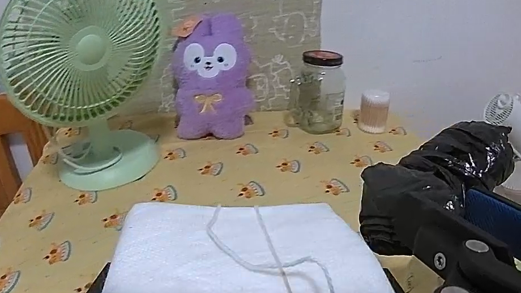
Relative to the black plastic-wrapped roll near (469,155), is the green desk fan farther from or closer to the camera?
farther

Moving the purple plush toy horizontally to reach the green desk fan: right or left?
left

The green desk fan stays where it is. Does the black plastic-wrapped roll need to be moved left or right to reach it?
left

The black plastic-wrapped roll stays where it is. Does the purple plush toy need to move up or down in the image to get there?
down

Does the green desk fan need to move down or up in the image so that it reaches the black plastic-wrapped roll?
down

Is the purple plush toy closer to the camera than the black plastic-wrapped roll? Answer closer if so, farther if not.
farther

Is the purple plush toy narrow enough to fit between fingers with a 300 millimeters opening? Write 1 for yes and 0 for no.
1

